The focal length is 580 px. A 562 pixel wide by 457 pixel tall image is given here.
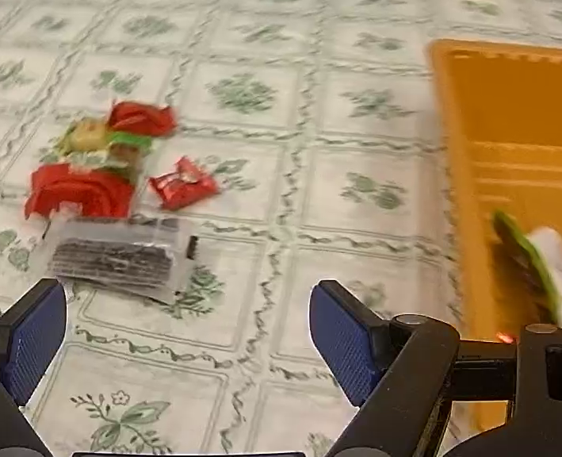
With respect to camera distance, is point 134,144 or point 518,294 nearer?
point 518,294

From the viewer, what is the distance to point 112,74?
44.4 cm

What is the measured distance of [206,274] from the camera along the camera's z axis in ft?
1.047

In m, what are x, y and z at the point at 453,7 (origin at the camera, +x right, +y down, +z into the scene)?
(0.170, -0.203, 0.523)

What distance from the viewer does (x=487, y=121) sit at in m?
0.381

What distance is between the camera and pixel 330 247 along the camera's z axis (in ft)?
1.086

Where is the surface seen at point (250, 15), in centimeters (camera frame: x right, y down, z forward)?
(-2.5, -18.9, 50.7)

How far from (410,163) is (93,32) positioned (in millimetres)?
305

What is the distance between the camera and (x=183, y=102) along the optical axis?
0.421 m

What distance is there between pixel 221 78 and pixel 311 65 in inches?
2.81

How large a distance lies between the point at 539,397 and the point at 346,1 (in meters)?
0.514

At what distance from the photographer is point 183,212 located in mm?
350

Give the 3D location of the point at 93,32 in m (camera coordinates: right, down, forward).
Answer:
(-0.164, -0.172, 0.486)

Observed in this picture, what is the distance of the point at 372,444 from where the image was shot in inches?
2.65

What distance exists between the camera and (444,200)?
14.04 inches

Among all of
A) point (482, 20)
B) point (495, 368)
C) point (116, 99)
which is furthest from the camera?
point (482, 20)

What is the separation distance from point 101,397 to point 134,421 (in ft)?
0.068

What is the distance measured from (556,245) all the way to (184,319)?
207mm

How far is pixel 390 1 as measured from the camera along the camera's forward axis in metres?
0.527

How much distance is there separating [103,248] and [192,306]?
0.182 feet

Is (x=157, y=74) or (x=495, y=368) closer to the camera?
(x=495, y=368)

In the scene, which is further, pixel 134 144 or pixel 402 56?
pixel 402 56

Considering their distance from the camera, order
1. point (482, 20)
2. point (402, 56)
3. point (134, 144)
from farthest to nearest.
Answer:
point (482, 20) → point (402, 56) → point (134, 144)
